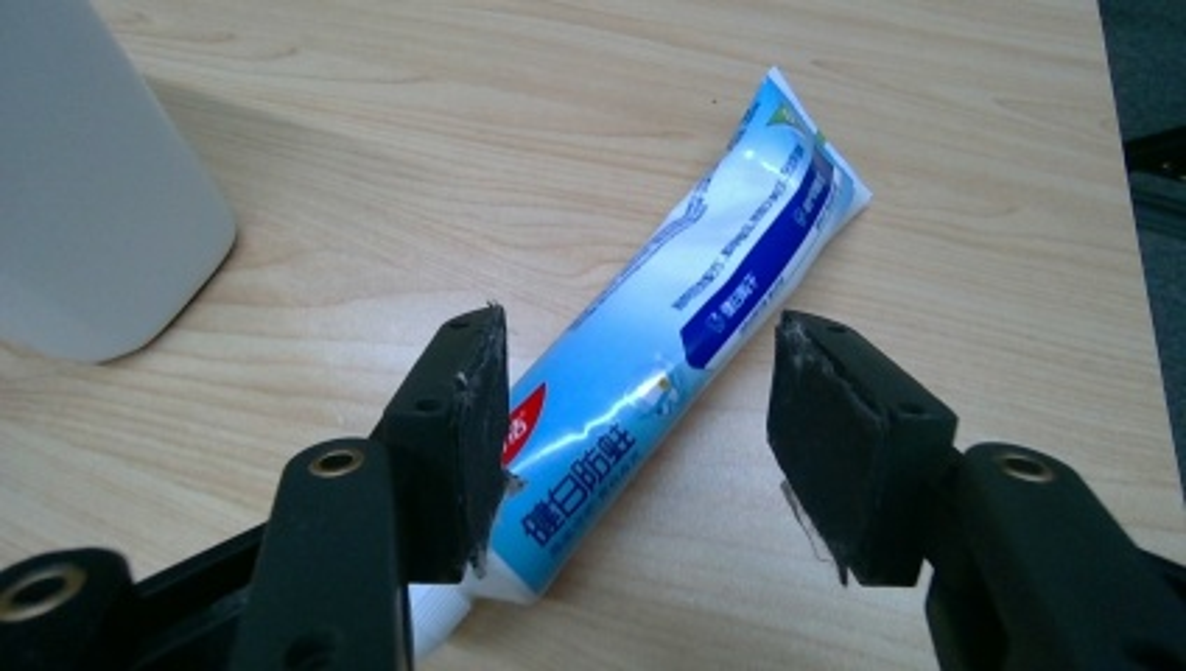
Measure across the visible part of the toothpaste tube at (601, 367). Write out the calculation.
Real size ≈ 3.8 cm
Opposite edges: (562, 334), (671, 426)
Size in the image = √((671 - 562)² + (426 - 334)²) = 143 px
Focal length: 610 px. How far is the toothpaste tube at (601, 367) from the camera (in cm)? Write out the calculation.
Depth = focal length · real size / size in the image = 610 · 3.8 / 143 = 16.2 cm
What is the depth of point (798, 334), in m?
0.10
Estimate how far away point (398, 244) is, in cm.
21.1
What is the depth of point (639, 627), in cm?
14.9
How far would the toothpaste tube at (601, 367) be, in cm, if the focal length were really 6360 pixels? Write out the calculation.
Depth = focal length · real size / size in the image = 6360 · 3.8 / 143 = 169.0 cm
